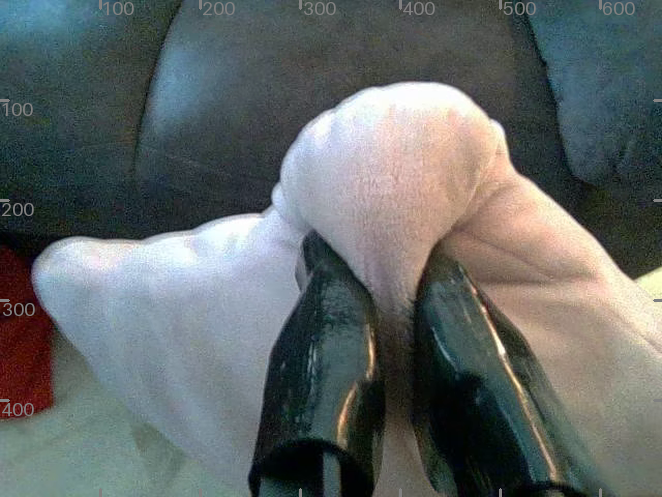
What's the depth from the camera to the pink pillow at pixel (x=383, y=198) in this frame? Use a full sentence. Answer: The pink pillow at pixel (x=383, y=198) has a depth from the camera of 7.3 cm.
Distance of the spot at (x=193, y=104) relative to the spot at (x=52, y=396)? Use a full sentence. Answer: The distance separating the spot at (x=52, y=396) and the spot at (x=193, y=104) is roughly 65.8 cm.
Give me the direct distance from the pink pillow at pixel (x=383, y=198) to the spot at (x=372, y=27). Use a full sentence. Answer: The real-world distance between the pink pillow at pixel (x=383, y=198) and the spot at (x=372, y=27) is approximately 48.6 cm.
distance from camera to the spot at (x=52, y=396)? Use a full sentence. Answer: From where the picture was taken, the spot at (x=52, y=396) is about 78.8 cm away.
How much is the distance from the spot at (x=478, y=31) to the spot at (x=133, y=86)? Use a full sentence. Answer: Measured in 3D, the distance from the spot at (x=478, y=31) to the spot at (x=133, y=86) is 42.6 cm.
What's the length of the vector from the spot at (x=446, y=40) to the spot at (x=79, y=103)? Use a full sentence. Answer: The vector from the spot at (x=446, y=40) to the spot at (x=79, y=103) has a length of 45.3 cm.
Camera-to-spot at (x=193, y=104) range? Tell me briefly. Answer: The spot at (x=193, y=104) is at a depth of 49.4 cm.
